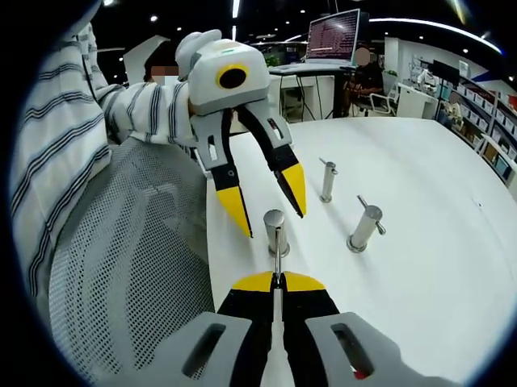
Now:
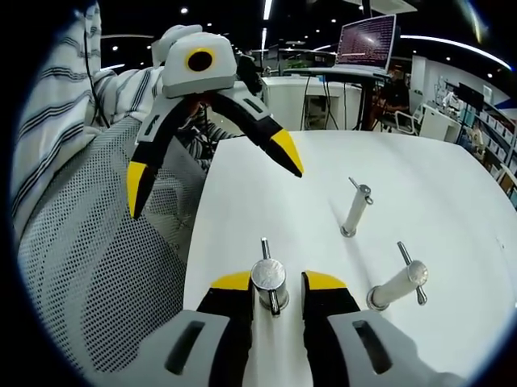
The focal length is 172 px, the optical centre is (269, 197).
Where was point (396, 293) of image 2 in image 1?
[365, 232]
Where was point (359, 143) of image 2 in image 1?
[334, 132]
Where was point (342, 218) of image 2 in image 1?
[319, 190]
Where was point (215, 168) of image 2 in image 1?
hidden
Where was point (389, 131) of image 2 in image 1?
[366, 113]
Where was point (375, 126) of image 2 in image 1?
[351, 110]
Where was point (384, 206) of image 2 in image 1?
[354, 178]
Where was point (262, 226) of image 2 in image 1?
[261, 204]
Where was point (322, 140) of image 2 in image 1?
[299, 132]
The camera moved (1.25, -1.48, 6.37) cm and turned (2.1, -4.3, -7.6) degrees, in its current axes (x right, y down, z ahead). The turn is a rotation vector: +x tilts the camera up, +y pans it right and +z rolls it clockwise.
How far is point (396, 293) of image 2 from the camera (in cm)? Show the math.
In image 1: (365, 232)
Lens distortion: too large to triangulate
Depth by eye: about 8.5 cm
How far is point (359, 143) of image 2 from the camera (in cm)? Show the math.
In image 1: (334, 132)
Lens distortion: too large to triangulate
Depth by eye: about 34.3 cm
